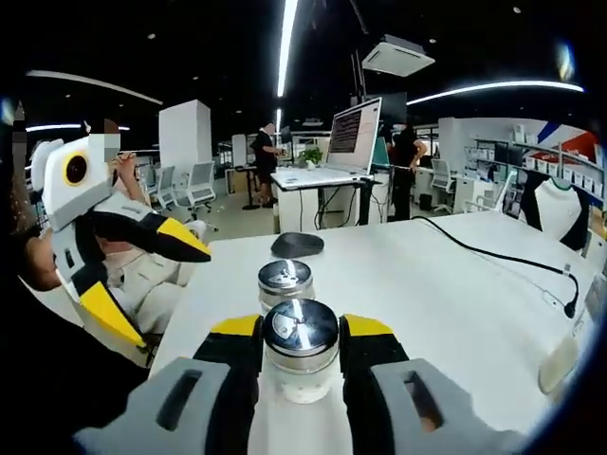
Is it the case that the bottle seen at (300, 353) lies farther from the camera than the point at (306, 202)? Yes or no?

no

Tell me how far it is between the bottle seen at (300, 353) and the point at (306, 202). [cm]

193.4

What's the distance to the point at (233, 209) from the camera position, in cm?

382.1

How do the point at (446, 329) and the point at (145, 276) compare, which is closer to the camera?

point at (446, 329)

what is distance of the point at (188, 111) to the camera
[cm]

371.8

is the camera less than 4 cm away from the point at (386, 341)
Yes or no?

no

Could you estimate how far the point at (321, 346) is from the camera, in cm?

8.9

